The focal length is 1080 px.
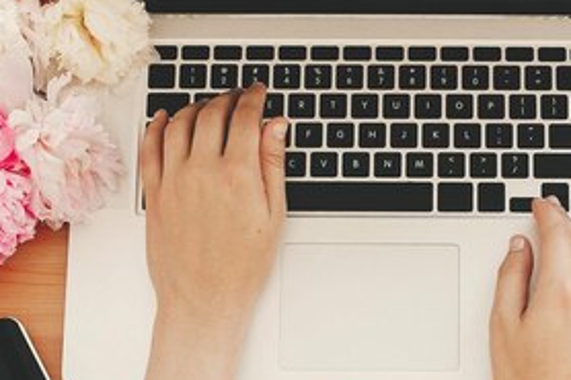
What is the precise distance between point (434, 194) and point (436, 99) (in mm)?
74

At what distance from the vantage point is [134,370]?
2.72 ft

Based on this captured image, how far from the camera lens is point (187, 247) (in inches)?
33.1

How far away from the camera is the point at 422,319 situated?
0.81 meters

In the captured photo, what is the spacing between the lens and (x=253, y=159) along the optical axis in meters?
0.85

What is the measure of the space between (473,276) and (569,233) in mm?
80

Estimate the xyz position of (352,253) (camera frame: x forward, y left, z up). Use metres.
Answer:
(0.82, -0.05, -0.05)

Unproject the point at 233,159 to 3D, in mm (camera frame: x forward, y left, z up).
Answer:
(851, 40, 24)

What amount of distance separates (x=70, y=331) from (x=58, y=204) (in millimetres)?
101

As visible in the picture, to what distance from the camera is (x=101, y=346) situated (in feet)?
2.74

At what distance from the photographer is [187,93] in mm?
872

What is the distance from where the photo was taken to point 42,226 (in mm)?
866

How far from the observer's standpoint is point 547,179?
82 cm

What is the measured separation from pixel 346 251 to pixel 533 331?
0.50 feet

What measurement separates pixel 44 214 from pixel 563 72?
41 cm

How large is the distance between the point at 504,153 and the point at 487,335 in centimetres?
14

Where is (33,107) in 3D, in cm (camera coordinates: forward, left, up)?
(81, 18, 6)

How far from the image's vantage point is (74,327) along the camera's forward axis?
83 cm
